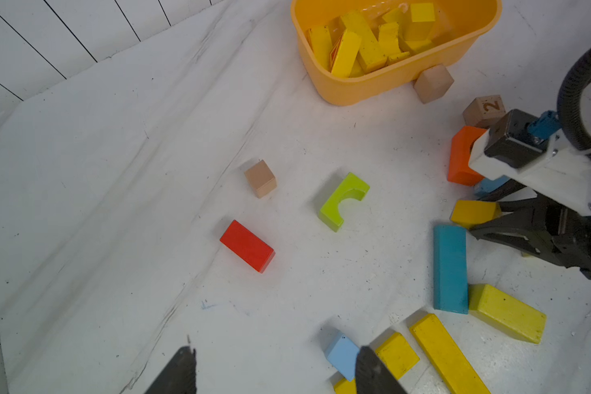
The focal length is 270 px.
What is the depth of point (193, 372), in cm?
9.7
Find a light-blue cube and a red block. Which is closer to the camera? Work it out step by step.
Light-blue cube: at (342, 349), depth ≈ 27.6 cm
Red block: at (240, 239), depth ≈ 31.4 cm
Compare the depths: 27.6 < 31.4
Closer: light-blue cube
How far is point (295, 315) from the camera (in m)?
0.32
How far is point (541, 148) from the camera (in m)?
0.21
